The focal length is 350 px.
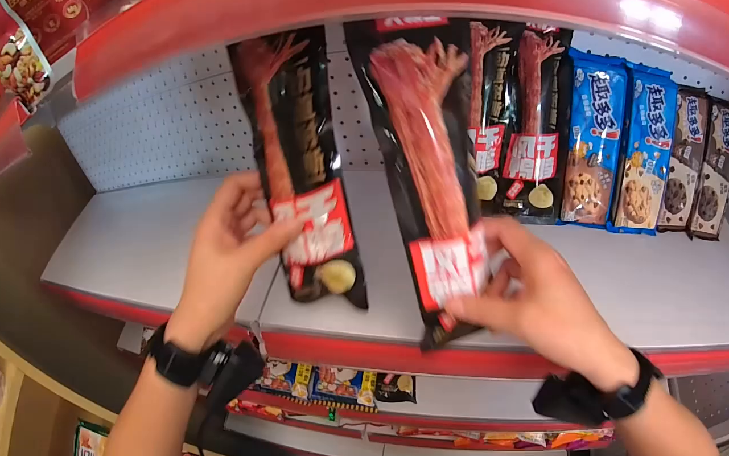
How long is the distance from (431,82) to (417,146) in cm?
3.7

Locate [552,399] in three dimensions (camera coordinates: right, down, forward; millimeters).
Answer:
(143, 131, 217)

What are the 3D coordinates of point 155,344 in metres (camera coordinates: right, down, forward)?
(-0.167, 0.082, 0.226)

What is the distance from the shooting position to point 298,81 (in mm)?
218

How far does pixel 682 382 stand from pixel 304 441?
52.99 inches

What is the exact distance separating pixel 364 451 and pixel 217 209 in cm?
126.3

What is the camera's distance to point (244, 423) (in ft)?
4.320

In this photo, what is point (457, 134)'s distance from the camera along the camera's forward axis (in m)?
0.189

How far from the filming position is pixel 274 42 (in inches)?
8.18

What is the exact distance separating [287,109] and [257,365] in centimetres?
20.0

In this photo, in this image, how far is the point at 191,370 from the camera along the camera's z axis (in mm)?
235

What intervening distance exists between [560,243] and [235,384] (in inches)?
15.66

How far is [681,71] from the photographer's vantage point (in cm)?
28.4

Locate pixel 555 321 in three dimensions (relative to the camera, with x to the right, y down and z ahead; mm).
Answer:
(115, 55, 184)

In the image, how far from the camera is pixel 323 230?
0.265 metres

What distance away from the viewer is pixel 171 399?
0.222 meters

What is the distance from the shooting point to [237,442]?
138.1 cm
